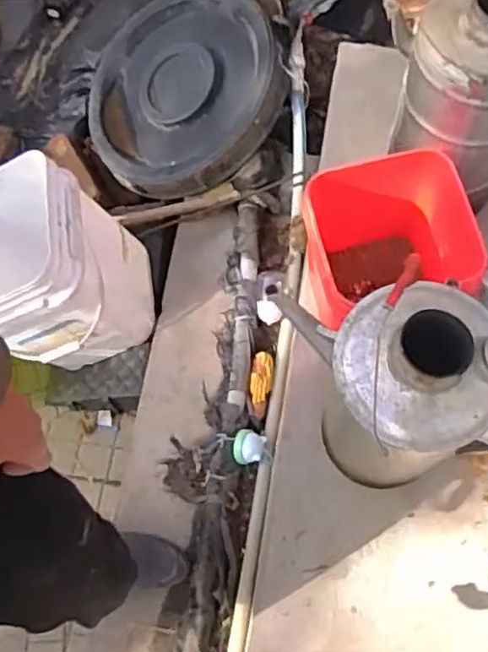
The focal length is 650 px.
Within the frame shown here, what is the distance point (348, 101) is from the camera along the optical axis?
1496mm

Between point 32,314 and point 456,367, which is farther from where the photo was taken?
point 32,314

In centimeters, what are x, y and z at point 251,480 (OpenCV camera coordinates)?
(1.5, 30.9, 128.0)

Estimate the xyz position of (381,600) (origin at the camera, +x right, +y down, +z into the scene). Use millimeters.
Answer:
(224, 448, 1030)

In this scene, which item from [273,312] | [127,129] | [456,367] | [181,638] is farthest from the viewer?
[127,129]

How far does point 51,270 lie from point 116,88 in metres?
0.664

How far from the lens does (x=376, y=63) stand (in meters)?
1.460

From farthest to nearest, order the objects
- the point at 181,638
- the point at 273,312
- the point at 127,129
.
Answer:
the point at 127,129 > the point at 273,312 > the point at 181,638

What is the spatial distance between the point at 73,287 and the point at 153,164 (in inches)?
18.14

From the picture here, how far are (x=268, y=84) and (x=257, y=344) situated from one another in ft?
1.775

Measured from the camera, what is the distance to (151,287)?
1.455m

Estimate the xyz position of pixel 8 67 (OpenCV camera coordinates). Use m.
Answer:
(-0.647, -0.707, 1.857)

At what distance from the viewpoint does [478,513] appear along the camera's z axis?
1.061 m

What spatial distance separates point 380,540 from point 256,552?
230 millimetres

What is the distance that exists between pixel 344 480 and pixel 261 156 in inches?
29.46

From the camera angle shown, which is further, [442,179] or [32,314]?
[32,314]

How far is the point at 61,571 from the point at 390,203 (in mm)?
770

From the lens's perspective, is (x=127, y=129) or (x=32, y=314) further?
(x=127, y=129)

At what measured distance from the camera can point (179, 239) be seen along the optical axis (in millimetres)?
1480

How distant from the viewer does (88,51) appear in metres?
1.704

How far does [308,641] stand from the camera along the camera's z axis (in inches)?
40.12

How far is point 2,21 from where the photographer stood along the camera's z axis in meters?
1.945

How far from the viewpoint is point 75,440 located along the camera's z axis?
147.5 centimetres
